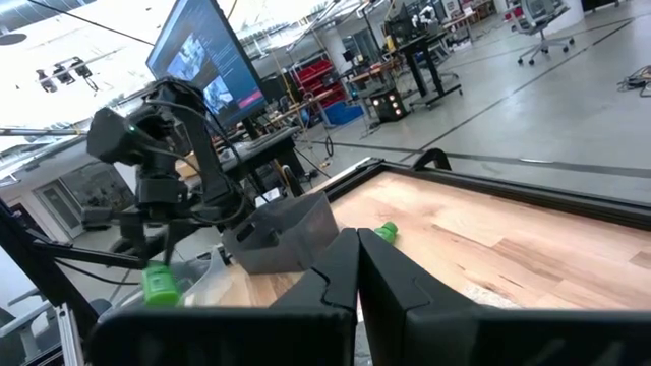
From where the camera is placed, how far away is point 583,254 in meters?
0.334

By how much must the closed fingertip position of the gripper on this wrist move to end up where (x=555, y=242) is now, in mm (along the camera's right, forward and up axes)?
(246, 254, -46)

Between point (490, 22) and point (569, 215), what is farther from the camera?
point (490, 22)

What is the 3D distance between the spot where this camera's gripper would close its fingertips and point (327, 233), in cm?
49.8

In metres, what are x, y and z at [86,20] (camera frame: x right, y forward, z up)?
(-3.028, 4.136, 2.074)

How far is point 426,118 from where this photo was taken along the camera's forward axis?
14.353ft

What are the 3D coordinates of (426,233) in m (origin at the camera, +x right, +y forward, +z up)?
(0.152, 0.496, -0.074)

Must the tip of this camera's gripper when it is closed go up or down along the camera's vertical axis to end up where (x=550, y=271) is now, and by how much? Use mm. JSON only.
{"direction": "down", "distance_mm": 71}

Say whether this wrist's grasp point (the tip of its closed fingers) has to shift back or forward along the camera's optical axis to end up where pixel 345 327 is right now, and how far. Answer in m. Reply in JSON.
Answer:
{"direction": "back", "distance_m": 0.075}

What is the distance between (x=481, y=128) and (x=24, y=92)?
5615mm

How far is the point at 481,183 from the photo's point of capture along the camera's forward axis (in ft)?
1.720

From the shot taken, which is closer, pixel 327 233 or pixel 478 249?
pixel 478 249

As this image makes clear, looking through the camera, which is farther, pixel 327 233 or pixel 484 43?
pixel 484 43

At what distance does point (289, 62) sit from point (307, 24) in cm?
62.6

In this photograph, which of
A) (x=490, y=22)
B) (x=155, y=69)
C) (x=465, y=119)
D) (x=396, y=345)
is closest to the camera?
(x=396, y=345)

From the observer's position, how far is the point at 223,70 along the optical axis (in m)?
1.110

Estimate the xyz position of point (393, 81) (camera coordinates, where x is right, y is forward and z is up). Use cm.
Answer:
(99.5, 486.1, 151.3)

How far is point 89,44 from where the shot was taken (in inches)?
171.20

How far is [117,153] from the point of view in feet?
1.481

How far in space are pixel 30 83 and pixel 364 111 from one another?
461.5cm

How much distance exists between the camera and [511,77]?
14.142ft

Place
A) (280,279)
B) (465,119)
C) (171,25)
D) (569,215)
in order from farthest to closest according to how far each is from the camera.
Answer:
(465,119), (171,25), (280,279), (569,215)

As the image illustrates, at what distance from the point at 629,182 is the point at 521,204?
1880 mm

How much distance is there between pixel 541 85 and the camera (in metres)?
3.731

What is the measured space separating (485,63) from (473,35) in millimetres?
768

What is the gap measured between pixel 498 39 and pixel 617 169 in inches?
178.42

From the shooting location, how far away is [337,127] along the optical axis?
5.690 m
